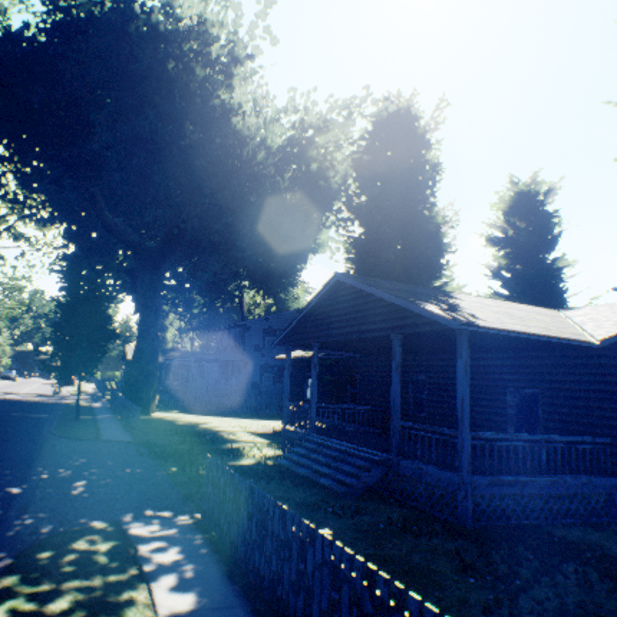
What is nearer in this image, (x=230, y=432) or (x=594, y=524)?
(x=594, y=524)

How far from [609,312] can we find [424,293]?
658 centimetres

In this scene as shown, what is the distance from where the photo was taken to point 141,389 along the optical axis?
31.6 m

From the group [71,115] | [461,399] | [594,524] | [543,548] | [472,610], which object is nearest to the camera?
[472,610]

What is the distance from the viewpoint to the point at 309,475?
14.2 metres

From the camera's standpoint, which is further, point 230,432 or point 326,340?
point 230,432

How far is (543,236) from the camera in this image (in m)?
31.2

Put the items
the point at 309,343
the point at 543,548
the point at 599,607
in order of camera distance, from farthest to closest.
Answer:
the point at 309,343 > the point at 543,548 > the point at 599,607

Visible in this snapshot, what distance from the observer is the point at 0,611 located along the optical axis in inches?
195

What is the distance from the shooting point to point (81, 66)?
2493 cm

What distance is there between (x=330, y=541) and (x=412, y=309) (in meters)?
8.18

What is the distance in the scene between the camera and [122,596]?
18.6 ft

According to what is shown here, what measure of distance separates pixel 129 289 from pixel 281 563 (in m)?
36.8

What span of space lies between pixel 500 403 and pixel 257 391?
29863 millimetres

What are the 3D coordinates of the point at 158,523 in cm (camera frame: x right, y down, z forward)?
(-286, 403, 858)

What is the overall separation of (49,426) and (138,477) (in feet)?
37.3

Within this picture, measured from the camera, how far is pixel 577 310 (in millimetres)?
19171

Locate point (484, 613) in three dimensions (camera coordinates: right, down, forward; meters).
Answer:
(2.31, 4.09, 6.73)

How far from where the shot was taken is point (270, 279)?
31.9 metres

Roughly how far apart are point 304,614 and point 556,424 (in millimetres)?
11988

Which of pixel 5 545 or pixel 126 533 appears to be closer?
pixel 5 545

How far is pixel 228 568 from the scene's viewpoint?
6.90 meters

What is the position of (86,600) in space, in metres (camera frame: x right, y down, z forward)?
(-2.70, 3.52, 5.45)
